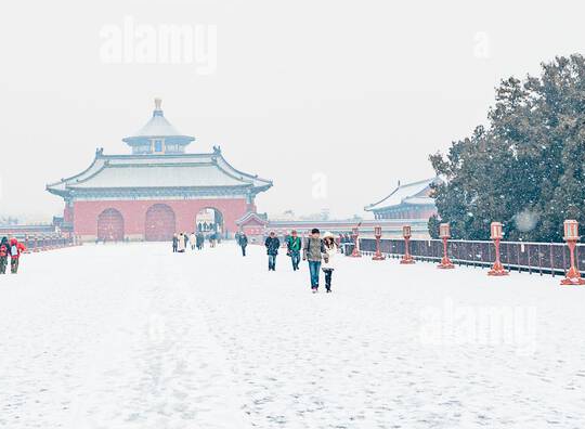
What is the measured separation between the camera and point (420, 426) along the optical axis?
8455mm

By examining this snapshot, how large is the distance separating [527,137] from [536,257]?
11726 millimetres

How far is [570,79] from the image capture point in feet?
149

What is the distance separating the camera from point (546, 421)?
28.4 feet

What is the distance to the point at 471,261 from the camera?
4244cm

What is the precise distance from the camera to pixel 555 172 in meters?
45.3

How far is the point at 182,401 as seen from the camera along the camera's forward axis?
954 centimetres

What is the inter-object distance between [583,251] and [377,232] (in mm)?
28398

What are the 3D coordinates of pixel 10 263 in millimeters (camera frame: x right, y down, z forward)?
(-11860, 2124, 42144)

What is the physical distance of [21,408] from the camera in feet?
29.8

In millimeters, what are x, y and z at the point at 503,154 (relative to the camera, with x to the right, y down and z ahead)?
(9366, -2792, 47291)

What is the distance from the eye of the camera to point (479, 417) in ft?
29.2

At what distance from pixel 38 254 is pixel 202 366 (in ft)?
192

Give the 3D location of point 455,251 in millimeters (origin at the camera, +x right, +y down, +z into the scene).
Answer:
(6852, 1503, 45171)

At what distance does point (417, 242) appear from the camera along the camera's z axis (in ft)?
165
